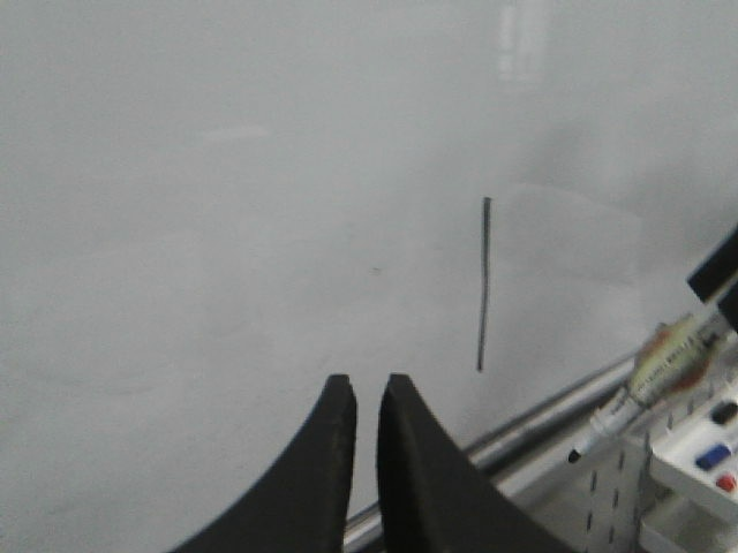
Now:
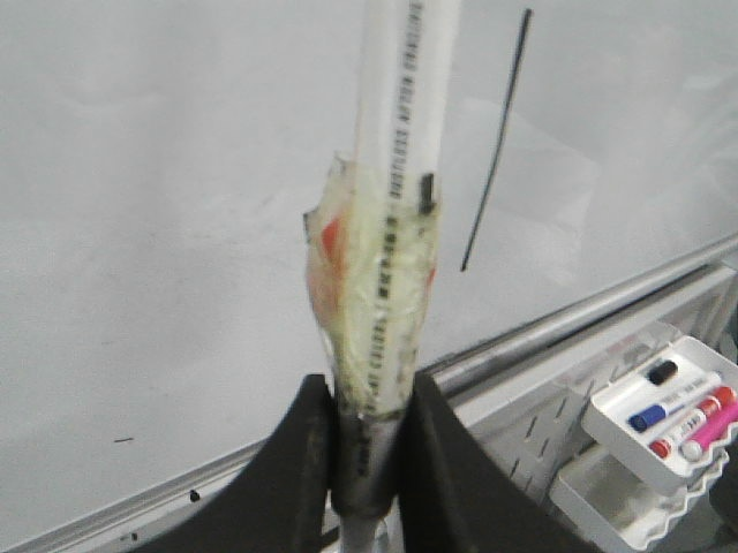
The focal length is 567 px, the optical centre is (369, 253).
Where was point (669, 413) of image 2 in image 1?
[733, 449]
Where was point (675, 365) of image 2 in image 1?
[736, 406]
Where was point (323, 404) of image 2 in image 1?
on the gripper
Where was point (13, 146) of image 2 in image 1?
[198, 374]
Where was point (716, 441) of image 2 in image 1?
out of view
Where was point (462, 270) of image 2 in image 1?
[480, 371]
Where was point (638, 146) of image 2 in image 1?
[609, 246]
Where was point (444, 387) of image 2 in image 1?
[490, 460]
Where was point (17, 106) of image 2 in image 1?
[199, 356]
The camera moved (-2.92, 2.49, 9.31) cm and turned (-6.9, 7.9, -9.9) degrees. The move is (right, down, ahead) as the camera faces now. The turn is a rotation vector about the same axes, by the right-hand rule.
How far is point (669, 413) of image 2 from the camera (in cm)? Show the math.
Match in image 1: (733, 449)
Lens distortion: small
With the camera's turn undone = (733, 449) rotated by (6.9, -7.9, 9.9) degrees = (592, 411)
Parallax in x = 592 − 669 = -77 px
Pixels from centre = 592 − 369 = 223 px
Depth = (focal length × move right − pixels from centre × move ahead) / parallax = (567 × (-2.92) − 223 × 9.31) / (-77) = (-1655.64 − 2076.13) / (-77) = -3731.77 / (-77) = 48.5 cm
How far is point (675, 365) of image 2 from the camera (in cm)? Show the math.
Match in image 1: (736, 406)
Lens distortion: small
With the camera's turn undone = (736, 406) rotated by (6.9, -7.9, 9.9) degrees = (603, 375)
Parallax in x = 603 − 675 = -72 px
Pixels from centre = 603 − 369 = 234 px
Depth = (focal length × move right − pixels from centre × move ahead) / parallax = (567 × (-2.92) − 234 × 9.31) / (-72) = (-1655.64 − 2178.54) / (-72) = -3834.18 / (-72) = 53.3 cm
